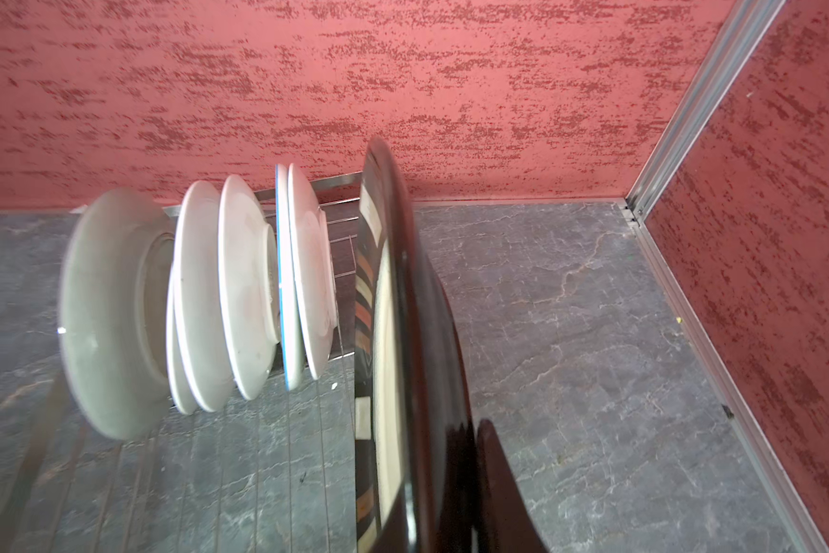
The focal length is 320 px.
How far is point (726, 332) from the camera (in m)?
0.45
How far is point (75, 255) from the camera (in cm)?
21.3
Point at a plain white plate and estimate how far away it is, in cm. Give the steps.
Location: (198, 313)
Edge pixels: (192, 184), (208, 411)
Size in the image = sqrt((208 - 192)^2 + (411 - 184)^2) = 228 px
Actual size: about 17.3 cm
Distance from the camera = focal length * actual size / size in the image = 320 * 17.3 / 228 = 24.3 cm
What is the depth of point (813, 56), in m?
0.34
